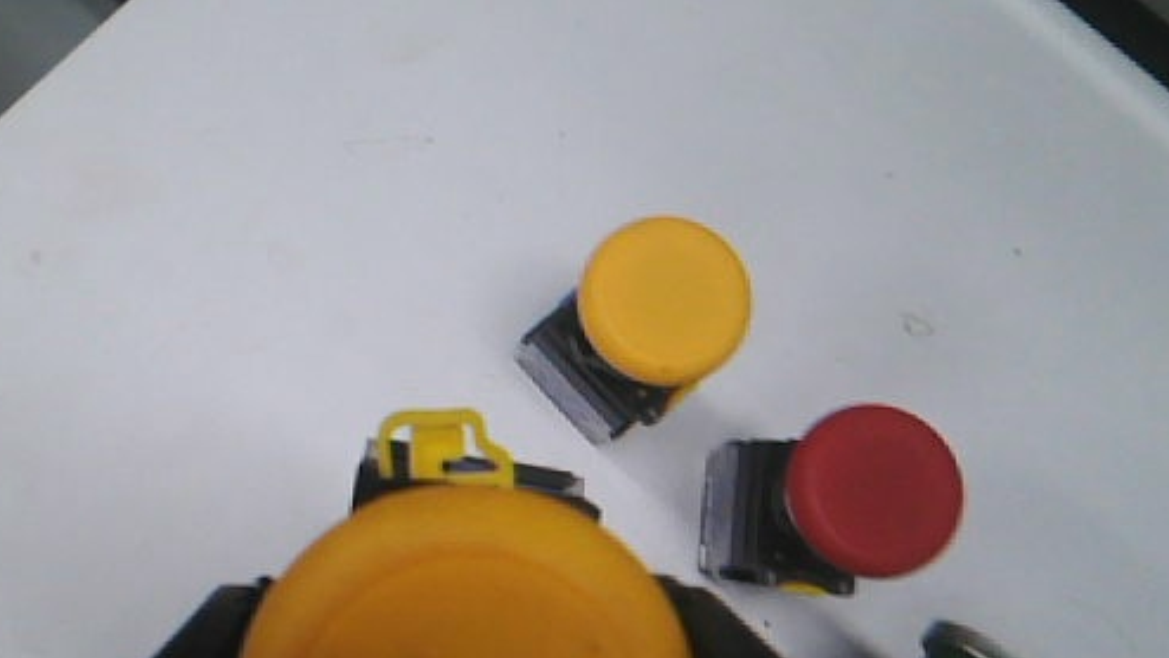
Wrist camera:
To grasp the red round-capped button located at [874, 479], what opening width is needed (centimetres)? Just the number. 3.6
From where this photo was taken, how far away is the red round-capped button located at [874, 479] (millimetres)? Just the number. 246
